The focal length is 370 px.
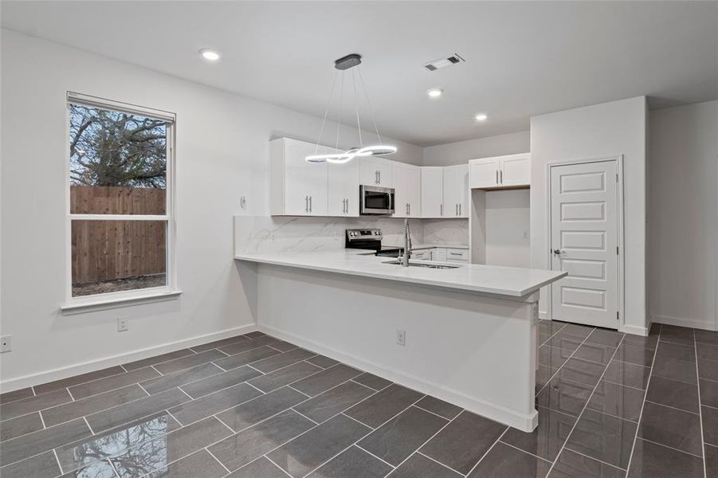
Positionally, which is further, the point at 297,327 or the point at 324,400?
the point at 297,327

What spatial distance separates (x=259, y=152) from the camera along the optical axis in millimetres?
4195

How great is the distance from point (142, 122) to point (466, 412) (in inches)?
141

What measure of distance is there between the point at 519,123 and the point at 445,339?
146 inches

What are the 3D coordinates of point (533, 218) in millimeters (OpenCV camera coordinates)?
(2224, -259, 4754)

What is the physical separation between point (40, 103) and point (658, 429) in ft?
15.5

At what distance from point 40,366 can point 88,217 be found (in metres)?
1.19

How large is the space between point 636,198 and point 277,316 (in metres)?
4.10

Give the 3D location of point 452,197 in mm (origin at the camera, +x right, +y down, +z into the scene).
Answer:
(1476, -650, 5906)

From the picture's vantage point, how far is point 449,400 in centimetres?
251

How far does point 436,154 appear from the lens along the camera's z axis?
6539 mm

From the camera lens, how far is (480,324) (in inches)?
92.9

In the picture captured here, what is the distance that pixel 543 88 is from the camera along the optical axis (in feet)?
12.4

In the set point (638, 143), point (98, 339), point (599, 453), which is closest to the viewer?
point (599, 453)

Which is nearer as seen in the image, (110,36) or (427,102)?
(110,36)

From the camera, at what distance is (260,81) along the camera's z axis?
11.9ft

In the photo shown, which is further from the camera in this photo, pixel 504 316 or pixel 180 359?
pixel 180 359

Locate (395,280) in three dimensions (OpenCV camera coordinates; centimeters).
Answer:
(26, 30, 266)

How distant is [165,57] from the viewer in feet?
10.2

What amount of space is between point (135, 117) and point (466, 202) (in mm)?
4432

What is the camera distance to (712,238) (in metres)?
4.27

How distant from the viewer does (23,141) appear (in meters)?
2.73

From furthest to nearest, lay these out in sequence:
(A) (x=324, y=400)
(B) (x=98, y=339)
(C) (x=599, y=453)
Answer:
(B) (x=98, y=339), (A) (x=324, y=400), (C) (x=599, y=453)
